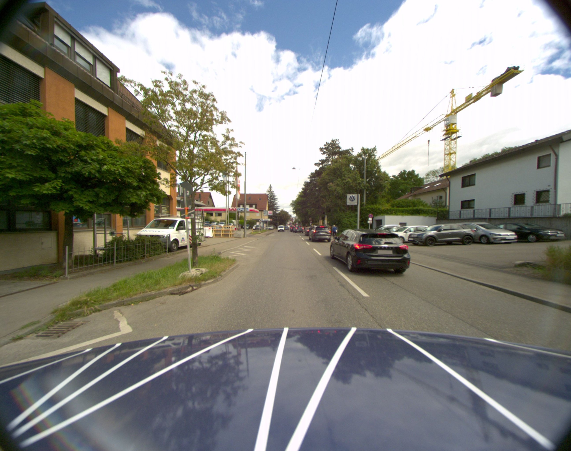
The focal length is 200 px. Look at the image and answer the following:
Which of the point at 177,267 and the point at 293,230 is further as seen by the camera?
the point at 293,230

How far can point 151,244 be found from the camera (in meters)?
8.91

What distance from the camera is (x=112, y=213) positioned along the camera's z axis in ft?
20.1

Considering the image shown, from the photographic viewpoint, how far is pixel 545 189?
16.1 meters

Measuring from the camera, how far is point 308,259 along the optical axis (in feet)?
32.5

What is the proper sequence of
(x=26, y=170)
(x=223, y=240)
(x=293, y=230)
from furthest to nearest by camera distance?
(x=293, y=230)
(x=223, y=240)
(x=26, y=170)

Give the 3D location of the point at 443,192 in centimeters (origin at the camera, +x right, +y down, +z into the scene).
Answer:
(2544, -574, 3244)

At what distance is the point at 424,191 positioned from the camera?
37.3m

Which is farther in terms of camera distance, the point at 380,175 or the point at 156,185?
the point at 380,175

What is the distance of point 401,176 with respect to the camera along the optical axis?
3101 inches

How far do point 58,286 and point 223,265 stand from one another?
4.33 meters

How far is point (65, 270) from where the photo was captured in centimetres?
642

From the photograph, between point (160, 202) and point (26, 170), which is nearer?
point (26, 170)

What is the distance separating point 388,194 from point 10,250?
8334cm

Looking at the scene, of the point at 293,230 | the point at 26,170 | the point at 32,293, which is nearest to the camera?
the point at 26,170

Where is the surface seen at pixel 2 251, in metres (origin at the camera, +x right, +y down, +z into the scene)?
(-8.69, 0.73, 6.13)

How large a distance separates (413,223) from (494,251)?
1525 centimetres

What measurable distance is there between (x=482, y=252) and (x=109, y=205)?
16.5 m

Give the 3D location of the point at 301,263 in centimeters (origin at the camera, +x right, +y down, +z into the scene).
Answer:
(65, 155, 883)

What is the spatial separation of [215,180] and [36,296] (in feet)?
17.6

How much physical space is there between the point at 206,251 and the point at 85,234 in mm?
5319

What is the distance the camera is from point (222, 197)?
7.36 meters

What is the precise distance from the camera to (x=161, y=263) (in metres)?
8.54
